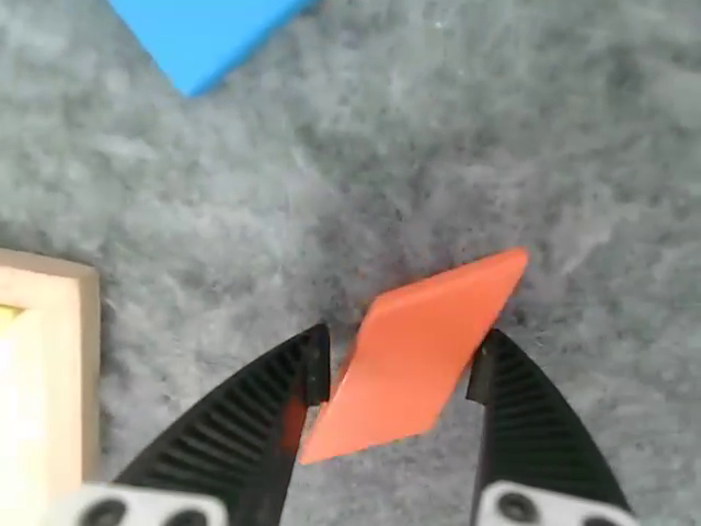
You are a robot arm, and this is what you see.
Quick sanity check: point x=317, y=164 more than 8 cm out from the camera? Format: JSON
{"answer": true}
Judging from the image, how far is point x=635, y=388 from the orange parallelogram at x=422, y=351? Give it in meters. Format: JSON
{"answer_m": 0.058}
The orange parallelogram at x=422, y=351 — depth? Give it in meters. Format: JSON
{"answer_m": 0.113}
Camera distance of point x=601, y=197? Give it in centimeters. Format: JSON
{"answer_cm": 10.8}
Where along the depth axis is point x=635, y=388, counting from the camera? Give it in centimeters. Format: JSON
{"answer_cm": 12.5}
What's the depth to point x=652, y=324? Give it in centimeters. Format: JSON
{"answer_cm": 11.9}
